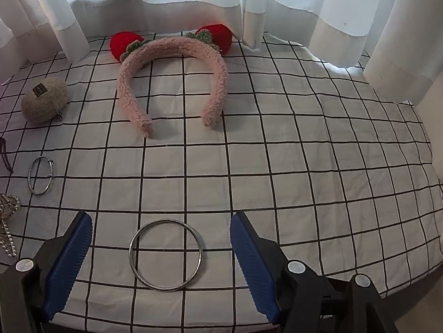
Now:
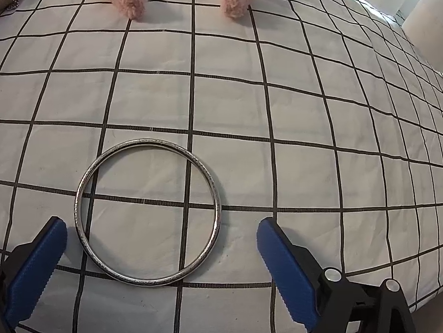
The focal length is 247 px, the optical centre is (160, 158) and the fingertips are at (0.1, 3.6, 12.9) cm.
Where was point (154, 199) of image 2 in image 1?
[169, 248]
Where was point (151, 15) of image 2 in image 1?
[158, 133]
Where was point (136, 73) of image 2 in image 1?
[154, 178]
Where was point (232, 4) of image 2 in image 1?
[208, 122]
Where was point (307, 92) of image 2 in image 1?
[258, 174]
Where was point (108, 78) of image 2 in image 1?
[138, 183]
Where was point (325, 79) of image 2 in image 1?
[273, 161]
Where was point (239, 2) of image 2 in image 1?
[212, 119]
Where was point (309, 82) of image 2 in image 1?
[261, 166]
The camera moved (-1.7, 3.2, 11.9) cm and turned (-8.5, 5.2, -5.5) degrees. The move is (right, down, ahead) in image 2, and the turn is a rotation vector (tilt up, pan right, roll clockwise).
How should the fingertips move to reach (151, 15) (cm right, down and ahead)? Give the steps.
Same point in image 1: (158, 133)
Lens distortion: too large to triangulate
Depth ≈ 16.1 cm
Right of the camera ≈ -0.7 cm
Down from the camera ≈ -10.6 cm
From the fingertips = (right, down, depth) - fingertips = (-0.7, -10.6, 16.1) - (0.1, 3.6, 12.9) = (-0.8, -14.2, 3.2) cm
Between the fingers? no
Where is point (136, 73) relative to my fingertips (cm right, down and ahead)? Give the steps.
Same point in image 1: (154, 178)
Lens distortion: too large to triangulate
Depth ≈ 14.2 cm
Right of the camera ≈ -1.5 cm
Down from the camera ≈ -5.1 cm
From the fingertips = (right, down, depth) - fingertips = (-1.5, -5.1, 14.2) - (0.1, 3.6, 12.9) = (-1.6, -8.7, 1.3) cm
Between the fingers? no
